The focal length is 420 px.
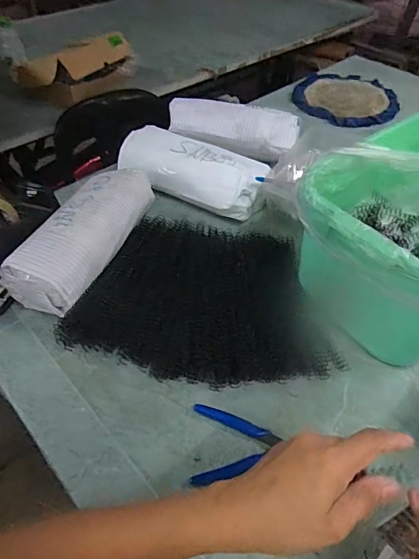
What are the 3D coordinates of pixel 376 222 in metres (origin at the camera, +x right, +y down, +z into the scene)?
(0.248, -0.085, 0.623)

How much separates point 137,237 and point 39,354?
223 mm

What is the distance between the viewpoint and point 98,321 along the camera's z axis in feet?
1.89

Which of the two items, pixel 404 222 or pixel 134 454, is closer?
pixel 134 454

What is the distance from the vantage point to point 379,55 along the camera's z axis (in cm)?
221.9

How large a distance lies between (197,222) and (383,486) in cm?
47.5

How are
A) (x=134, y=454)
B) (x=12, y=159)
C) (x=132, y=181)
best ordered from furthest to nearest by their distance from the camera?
(x=12, y=159), (x=132, y=181), (x=134, y=454)

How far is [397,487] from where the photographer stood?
0.29m

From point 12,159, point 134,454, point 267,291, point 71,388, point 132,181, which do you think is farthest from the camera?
point 12,159

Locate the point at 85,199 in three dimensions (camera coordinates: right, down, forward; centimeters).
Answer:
(-19.3, -12.4, 64.9)

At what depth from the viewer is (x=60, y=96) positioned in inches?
53.95

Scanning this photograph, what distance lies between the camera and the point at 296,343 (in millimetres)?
562

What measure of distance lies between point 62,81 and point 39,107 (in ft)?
0.36

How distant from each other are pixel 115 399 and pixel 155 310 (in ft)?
0.42

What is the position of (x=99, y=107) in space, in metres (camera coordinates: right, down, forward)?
(-0.328, -0.512, 1.248)

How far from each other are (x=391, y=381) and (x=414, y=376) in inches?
1.23

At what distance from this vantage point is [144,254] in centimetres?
63.3

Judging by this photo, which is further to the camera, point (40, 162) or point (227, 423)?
point (40, 162)

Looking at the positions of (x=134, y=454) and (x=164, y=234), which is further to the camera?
(x=164, y=234)

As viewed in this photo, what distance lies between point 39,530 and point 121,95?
1217 mm

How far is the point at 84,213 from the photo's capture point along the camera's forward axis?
630 mm

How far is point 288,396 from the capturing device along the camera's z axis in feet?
1.71

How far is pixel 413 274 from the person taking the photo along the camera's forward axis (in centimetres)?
41.1
